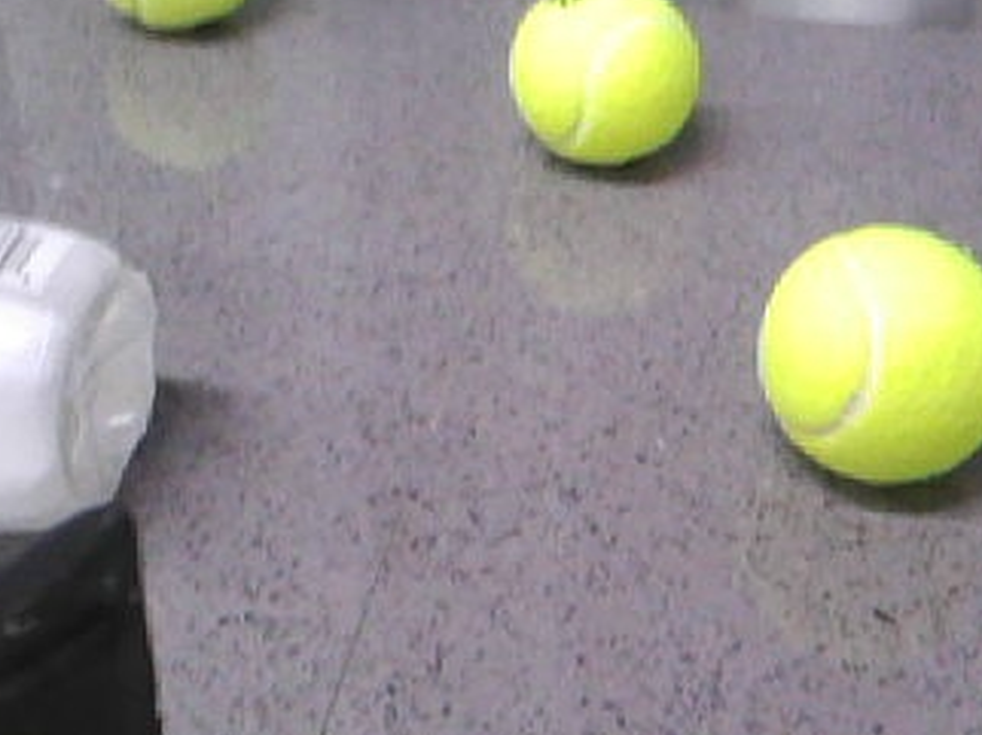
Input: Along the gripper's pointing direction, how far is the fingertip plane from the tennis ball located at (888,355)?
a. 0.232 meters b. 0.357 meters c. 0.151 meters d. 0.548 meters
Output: a.
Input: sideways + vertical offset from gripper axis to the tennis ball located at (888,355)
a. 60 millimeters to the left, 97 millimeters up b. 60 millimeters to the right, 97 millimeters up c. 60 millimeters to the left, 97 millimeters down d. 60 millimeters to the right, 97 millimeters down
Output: d.
